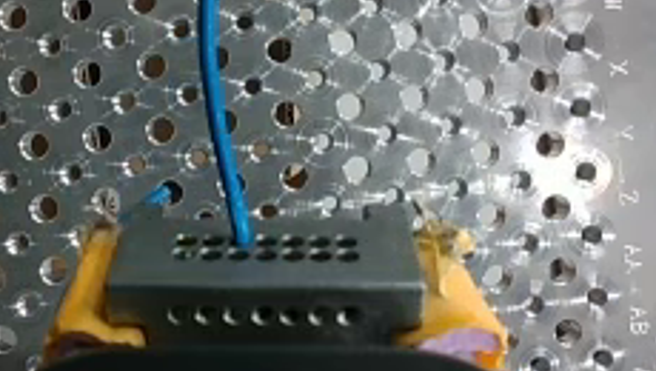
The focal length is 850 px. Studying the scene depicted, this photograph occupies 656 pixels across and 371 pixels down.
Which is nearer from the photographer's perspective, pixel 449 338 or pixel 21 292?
pixel 449 338

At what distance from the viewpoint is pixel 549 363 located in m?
0.281

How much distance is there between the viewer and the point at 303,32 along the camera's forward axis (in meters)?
0.266

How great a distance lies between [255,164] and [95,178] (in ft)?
0.166

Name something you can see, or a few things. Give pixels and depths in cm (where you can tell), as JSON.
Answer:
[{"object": "black connector", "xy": [275, 269], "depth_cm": 11.4}, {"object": "blue cable", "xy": [212, 41]}]

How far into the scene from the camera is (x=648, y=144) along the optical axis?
0.277m

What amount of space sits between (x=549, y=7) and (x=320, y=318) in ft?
0.611

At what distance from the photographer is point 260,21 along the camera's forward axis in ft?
0.867

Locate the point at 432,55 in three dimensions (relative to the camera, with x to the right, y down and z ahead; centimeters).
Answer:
(3.2, -4.0, 26.9)

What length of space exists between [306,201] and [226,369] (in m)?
0.187

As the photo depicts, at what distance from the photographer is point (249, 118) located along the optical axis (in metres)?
0.267

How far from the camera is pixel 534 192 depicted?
0.275 m

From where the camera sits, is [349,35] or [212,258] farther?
[349,35]

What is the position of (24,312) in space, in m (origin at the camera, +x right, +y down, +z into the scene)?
(-0.097, 0.041, 0.267)

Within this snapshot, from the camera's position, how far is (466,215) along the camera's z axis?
0.274 m

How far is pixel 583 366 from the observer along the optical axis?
0.922 ft

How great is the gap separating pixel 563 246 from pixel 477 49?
0.068 metres
